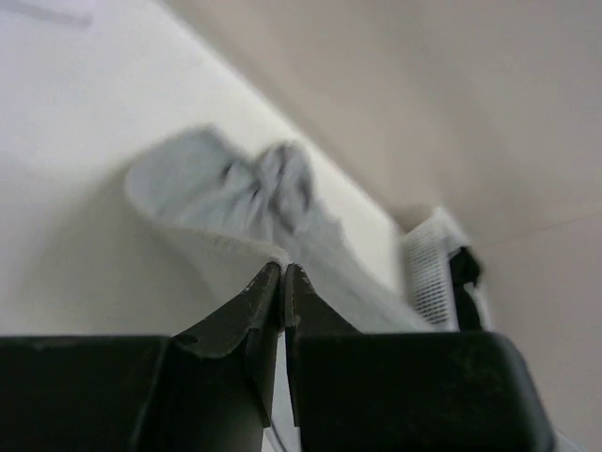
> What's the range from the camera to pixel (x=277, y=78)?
65.2 cm
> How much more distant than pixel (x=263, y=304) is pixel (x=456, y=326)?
70.0 cm
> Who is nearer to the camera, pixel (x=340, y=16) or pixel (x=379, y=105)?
pixel (x=340, y=16)
